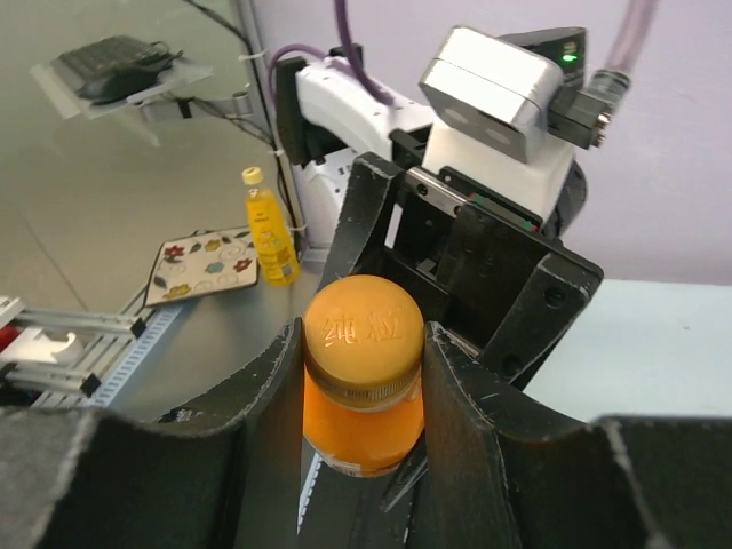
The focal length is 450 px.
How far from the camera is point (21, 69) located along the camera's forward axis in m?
0.950

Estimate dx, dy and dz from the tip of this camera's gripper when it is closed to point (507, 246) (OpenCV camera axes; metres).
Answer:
(0.056, -0.029, 0.031)

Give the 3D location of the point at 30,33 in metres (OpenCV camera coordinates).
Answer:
(-0.681, -0.487, 0.886)

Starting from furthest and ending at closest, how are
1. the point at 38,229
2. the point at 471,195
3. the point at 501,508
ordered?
the point at 38,229 > the point at 471,195 > the point at 501,508

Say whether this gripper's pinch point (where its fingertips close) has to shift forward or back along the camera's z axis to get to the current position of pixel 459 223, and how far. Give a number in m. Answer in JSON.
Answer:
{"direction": "forward", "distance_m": 0.037}

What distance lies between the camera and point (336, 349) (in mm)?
134

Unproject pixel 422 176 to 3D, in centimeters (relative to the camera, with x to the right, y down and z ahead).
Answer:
(2.2, -4.4, 19.5)

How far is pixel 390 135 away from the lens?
0.326m

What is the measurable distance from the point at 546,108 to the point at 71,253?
4.759 feet

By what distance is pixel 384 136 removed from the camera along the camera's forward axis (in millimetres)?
337

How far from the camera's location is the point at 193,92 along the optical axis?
2.480 feet

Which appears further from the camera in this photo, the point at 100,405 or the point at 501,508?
the point at 100,405

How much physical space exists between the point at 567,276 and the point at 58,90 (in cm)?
76.7

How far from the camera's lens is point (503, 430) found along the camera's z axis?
61 millimetres

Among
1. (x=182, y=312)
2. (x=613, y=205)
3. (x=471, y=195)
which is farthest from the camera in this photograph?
(x=182, y=312)

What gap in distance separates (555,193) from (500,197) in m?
0.022

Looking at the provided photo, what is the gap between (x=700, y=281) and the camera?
78.3cm

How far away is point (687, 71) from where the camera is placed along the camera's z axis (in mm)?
591

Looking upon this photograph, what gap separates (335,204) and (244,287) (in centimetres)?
38.6

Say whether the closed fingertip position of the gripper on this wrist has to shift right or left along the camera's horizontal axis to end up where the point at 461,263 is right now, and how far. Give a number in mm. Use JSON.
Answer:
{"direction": "right", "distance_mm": 41}

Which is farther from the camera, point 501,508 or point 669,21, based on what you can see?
point 669,21

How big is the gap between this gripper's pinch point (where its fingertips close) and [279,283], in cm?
70.6

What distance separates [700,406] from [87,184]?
4.176ft

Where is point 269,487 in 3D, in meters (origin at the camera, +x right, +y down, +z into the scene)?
(-0.017, 0.036, 0.075)

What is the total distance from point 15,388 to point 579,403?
0.857 metres

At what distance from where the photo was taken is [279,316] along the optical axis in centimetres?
78.3

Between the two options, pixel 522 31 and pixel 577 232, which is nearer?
pixel 522 31
